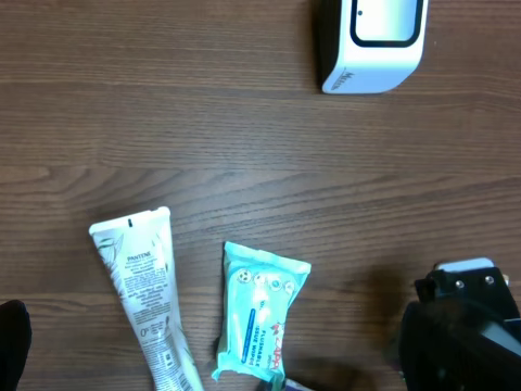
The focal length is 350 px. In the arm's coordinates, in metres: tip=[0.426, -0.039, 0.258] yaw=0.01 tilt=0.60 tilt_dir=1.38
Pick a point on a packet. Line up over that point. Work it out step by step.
Packet: at (266, 276)
Where the gripper would land: (172, 265)
Gap right in the image ~ 0.082 m
Gap up in the image ~ -0.008 m
Image right, in the arm's axes = (cos(yaw), sin(yaw)) = (cos(0.01), sin(0.01)) = (1.000, 0.010)
Image up, in the arm's axes = (-sin(yaw), cos(yaw)) = (-0.010, 1.000)
Move = gap right * image right + gap up * image up = 0.082 * (1.000, 0.010) + (-0.008) * (-0.010, 1.000) = (0.082, -0.007) m
New position = tip + move = (0.426, -0.039) + (0.082, -0.007) = (0.508, -0.046) m
Length of the move = sqrt(0.082**2 + (-0.007)**2) = 0.082 m
Lined up before moving (within 0.02 m)? 0.082 >= 0.02, so no
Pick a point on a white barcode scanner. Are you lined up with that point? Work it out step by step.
White barcode scanner: at (370, 28)
Where the gripper would land: (172, 265)
Gap right in the image ~ 0.181 m
Gap up in the image ~ 0.226 m
Image right, in the arm's axes = (cos(yaw), sin(yaw)) = (cos(0.01), sin(0.01)) = (1.000, 0.010)
Image up, in the arm's axes = (-sin(yaw), cos(yaw)) = (-0.010, 1.000)
Move = gap right * image right + gap up * image up = 0.181 * (1.000, 0.010) + 0.226 * (-0.010, 1.000) = (0.179, 0.228) m
New position = tip + move = (0.426, -0.039) + (0.179, 0.228) = (0.605, 0.189) m
Length of the move = sqrt(0.179**2 + 0.228**2) = 0.290 m
Lined up (within 0.02 m)? 0.290 >= 0.02, so no
